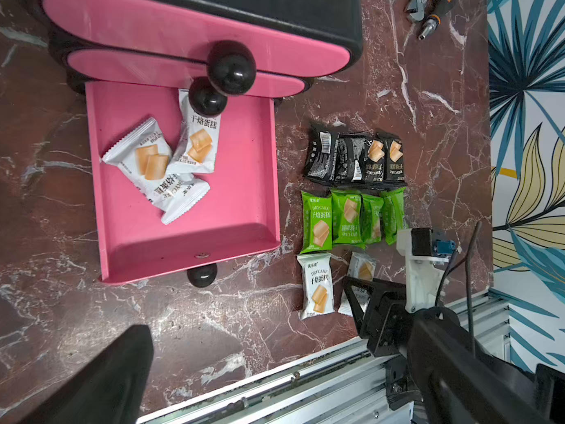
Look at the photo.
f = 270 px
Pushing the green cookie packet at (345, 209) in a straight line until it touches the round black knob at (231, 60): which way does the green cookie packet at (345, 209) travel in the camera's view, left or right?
Left
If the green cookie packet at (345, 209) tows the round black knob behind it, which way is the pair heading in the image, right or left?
Right
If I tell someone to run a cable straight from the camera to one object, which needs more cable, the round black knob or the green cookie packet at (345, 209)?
The green cookie packet
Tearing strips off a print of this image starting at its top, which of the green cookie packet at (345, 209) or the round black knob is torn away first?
The round black knob
